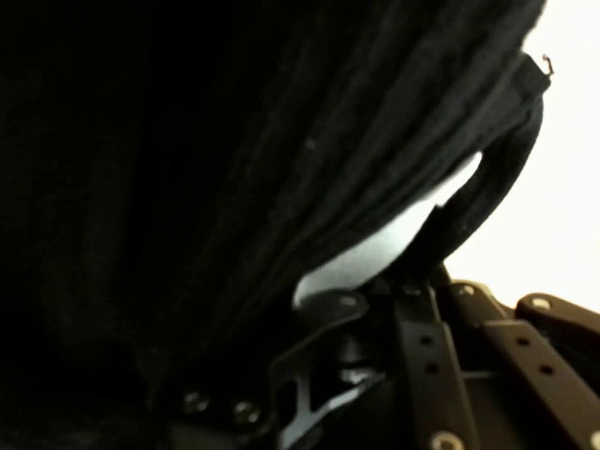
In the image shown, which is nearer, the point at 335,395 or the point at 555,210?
the point at 335,395

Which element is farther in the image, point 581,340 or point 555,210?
point 555,210

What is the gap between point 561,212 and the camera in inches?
9.91

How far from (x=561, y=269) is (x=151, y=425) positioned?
285 mm

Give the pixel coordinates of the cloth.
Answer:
(194, 156)

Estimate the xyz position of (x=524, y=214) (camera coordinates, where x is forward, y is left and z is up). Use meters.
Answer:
(0.238, -0.120, 0.006)

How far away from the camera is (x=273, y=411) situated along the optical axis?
87mm

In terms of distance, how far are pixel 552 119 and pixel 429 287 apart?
128 millimetres

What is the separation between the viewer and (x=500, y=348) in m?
0.093

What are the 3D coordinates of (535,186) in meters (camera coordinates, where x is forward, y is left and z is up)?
(0.228, -0.122, 0.020)

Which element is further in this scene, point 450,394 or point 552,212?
point 552,212

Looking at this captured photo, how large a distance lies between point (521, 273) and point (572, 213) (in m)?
0.046

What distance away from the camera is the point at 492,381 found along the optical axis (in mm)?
92

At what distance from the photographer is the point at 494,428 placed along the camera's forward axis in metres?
0.080

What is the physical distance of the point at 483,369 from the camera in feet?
0.328

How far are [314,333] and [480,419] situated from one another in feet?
0.130

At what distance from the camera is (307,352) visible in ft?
0.334

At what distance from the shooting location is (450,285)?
0.129 metres
